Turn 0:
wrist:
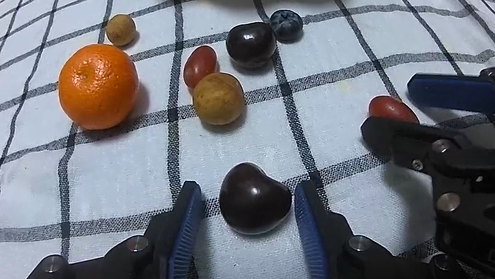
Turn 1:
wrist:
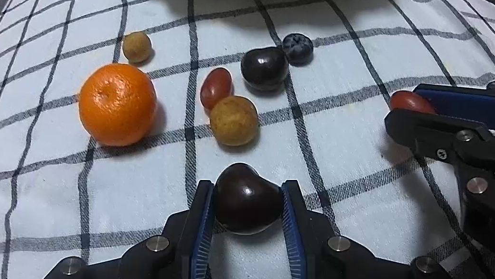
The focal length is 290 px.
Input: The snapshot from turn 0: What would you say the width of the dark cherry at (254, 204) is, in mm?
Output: approx. 28 mm
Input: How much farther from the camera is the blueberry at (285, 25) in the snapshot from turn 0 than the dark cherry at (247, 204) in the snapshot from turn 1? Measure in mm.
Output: 71 mm
